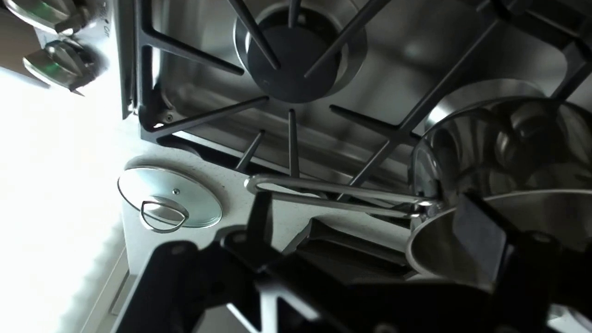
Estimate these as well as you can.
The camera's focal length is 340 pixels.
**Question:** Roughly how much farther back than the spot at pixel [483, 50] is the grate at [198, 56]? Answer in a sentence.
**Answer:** Taking the spot at pixel [483, 50] as the reference, the grate at [198, 56] is farther away by 4.2 centimetres.

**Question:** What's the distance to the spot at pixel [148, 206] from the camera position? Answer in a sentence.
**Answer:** The scene depth at the spot at pixel [148, 206] is 54.9 centimetres.

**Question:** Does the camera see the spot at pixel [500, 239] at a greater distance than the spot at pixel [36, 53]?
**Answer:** no

